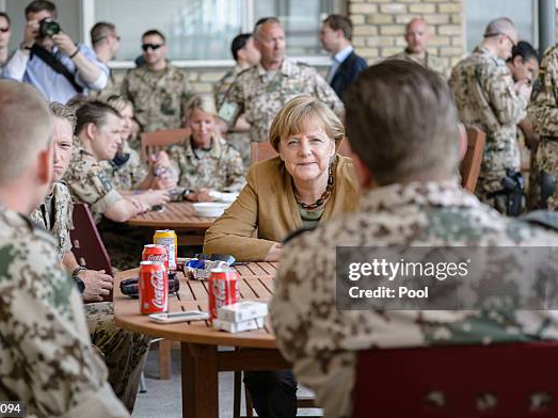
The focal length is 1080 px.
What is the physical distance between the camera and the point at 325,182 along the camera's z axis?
12.1 feet

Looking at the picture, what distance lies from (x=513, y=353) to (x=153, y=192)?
3960mm

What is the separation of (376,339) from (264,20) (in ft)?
20.0

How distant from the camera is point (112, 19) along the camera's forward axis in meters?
11.1

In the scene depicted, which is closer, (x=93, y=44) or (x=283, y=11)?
(x=93, y=44)

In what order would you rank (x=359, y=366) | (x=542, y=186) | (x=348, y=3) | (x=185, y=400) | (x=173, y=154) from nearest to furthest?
(x=359, y=366)
(x=185, y=400)
(x=173, y=154)
(x=542, y=186)
(x=348, y=3)

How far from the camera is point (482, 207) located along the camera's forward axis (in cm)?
185

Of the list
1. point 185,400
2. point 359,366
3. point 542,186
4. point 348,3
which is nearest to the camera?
point 359,366

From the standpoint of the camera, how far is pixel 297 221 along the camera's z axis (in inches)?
144

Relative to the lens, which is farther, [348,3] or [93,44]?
[348,3]

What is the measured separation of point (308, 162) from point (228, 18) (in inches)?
313

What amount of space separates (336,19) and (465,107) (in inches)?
53.9

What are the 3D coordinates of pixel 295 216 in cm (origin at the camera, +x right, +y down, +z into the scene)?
(5, 3, 366)

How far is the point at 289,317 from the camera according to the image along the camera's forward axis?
1.82 metres

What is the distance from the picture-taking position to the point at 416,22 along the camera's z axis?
9373 millimetres

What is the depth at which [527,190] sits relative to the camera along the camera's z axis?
8.60 m

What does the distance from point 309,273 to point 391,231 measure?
0.50 feet

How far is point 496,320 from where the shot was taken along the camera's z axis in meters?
1.77

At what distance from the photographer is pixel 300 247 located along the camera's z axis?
1827 mm

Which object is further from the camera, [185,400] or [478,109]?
[478,109]

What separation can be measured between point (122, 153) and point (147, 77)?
261cm

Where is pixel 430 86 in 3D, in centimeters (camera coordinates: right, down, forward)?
(26, -21, 185)

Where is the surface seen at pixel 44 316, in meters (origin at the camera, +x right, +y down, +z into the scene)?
(-0.40, 0.18, 1.83)
